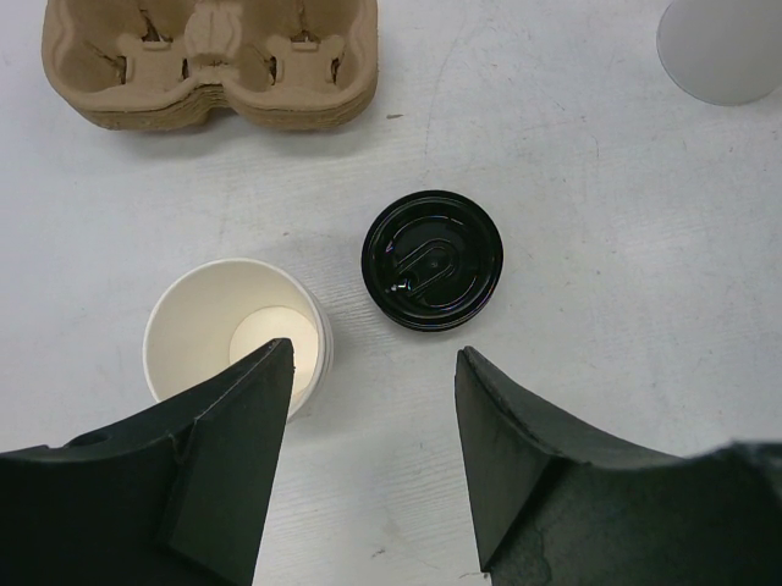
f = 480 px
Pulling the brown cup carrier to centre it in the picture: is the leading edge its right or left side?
Right.
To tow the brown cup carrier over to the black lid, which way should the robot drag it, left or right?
Right.
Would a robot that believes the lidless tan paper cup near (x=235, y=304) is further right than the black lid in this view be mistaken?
Yes.
